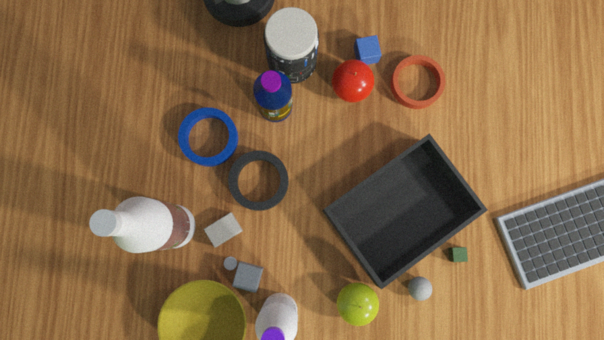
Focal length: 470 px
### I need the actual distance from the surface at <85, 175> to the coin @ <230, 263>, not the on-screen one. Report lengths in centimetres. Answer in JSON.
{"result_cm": 30.1}

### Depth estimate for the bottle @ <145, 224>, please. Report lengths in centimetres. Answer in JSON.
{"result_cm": 60.2}

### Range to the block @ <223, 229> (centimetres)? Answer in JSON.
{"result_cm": 79.9}

